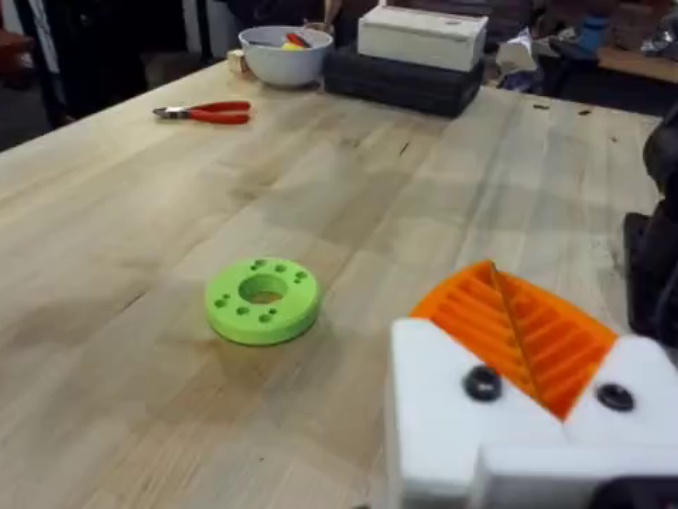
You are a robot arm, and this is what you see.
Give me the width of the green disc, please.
8.6 cm
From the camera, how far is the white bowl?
81.2 cm
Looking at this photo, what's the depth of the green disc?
42.1 cm
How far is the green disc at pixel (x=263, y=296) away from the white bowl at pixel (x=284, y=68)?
51.5 cm
